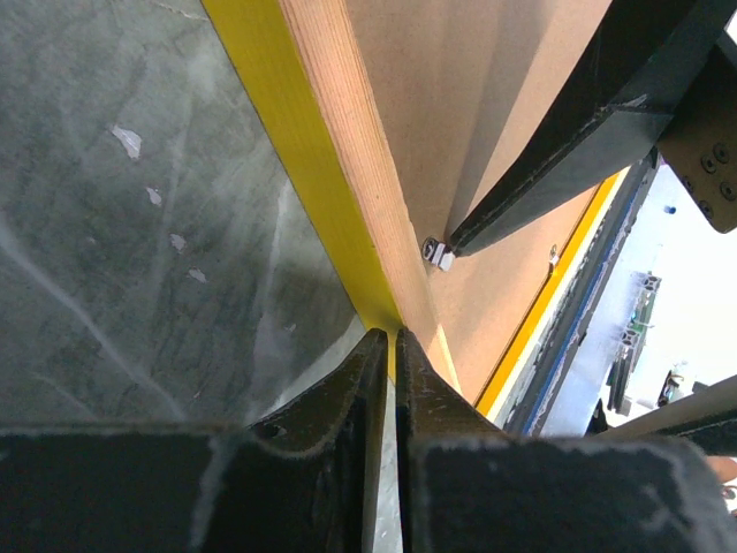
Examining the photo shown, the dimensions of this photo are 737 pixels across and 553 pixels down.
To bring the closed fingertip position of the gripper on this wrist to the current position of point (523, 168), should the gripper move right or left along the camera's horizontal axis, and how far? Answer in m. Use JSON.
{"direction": "right", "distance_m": 0.037}

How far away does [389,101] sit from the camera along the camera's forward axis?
129mm

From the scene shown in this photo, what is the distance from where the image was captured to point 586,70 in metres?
0.12

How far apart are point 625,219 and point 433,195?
398mm

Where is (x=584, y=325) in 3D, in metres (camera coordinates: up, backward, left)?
(-0.047, -0.461, -0.208)

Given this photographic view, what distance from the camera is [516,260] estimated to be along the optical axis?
0.769ft

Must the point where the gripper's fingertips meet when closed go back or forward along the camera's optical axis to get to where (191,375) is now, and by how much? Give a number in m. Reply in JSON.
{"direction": "back", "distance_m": 0.035}

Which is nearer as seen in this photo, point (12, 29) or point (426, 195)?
point (12, 29)

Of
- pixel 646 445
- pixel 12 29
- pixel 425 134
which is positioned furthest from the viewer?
pixel 425 134

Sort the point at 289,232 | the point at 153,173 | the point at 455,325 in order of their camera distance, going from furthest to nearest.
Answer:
the point at 455,325, the point at 289,232, the point at 153,173

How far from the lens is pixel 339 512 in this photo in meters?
0.06

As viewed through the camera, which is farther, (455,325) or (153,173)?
(455,325)

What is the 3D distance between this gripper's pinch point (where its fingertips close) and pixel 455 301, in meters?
0.05

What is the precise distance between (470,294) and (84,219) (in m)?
0.15

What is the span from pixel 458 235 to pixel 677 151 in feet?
0.25

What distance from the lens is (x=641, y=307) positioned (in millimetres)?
908

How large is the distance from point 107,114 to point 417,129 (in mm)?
82

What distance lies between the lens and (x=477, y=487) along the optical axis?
1.22 inches

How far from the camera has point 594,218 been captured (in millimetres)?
303

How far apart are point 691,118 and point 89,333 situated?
0.531ft

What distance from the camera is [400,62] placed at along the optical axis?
0.13 metres

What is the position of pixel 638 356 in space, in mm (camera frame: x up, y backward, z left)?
(-168, -991, -567)

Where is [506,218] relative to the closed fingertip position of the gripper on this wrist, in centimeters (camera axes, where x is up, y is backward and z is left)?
(3.6, -0.3, -3.6)

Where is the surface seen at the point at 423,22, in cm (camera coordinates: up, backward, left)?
(6.7, -13.1, -1.5)

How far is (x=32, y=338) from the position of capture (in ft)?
0.28

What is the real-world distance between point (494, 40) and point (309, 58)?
0.10 metres

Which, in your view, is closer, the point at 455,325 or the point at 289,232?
the point at 289,232
